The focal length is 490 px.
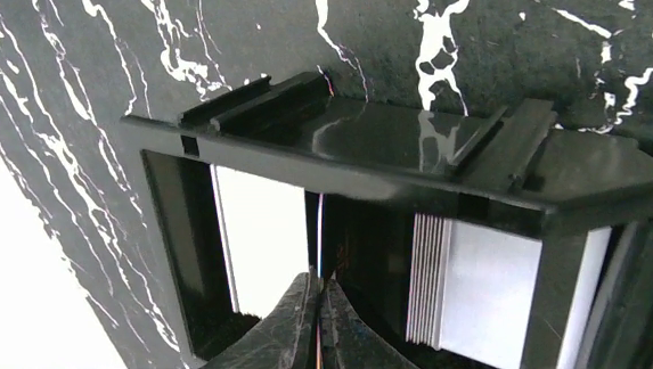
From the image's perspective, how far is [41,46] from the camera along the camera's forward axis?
31.2 cm

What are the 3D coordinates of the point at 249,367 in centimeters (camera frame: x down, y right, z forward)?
(2.9, -1.2, 7.6)

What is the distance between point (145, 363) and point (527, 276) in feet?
1.285

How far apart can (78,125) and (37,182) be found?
10.4 cm

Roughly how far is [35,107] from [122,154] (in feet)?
0.287

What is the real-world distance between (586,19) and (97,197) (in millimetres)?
323

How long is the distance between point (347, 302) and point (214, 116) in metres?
0.085

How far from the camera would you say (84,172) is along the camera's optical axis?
1.148 ft

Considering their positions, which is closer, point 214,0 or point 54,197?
point 214,0

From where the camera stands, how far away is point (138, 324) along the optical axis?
0.413m

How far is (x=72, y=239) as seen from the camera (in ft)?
1.338

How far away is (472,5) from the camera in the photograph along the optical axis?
170 mm

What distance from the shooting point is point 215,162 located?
0.507 ft

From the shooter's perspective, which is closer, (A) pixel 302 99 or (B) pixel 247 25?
(A) pixel 302 99

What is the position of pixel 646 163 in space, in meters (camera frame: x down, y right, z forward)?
(-0.006, 0.095, 0.145)

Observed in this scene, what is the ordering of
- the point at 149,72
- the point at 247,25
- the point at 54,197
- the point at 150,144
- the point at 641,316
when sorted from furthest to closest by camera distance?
the point at 54,197 → the point at 149,72 → the point at 247,25 → the point at 150,144 → the point at 641,316

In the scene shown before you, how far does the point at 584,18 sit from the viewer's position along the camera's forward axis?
155 mm

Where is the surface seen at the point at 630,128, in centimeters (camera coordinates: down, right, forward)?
(-1.8, 9.8, 16.0)

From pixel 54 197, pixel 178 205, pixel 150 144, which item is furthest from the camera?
pixel 54 197

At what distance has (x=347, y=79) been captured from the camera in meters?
0.207

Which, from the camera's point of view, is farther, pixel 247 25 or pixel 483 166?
pixel 247 25

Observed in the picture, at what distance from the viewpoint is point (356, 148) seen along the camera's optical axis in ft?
0.505

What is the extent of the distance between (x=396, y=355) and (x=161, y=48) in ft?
0.733
